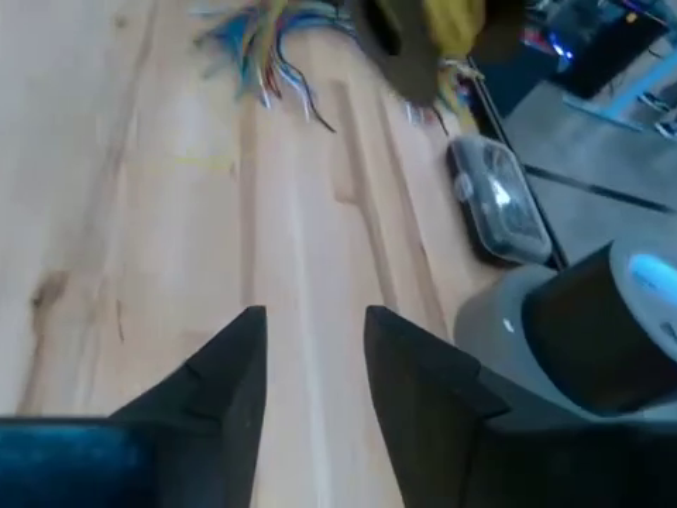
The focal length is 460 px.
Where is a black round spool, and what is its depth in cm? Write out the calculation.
Location: (612, 371)
Endpoints: (546, 371), (642, 320)
Size in pixels = sqrt((642 - 546)^2 + (371 - 320)^2) = 109 px
Physical size ≈ 6.6 cm
Depth = focal length * physical size / size in pixels = 460 * 6.6 / 109 = 27.9 cm
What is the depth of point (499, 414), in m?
0.06
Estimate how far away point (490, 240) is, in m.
0.41
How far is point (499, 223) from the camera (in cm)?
41.6
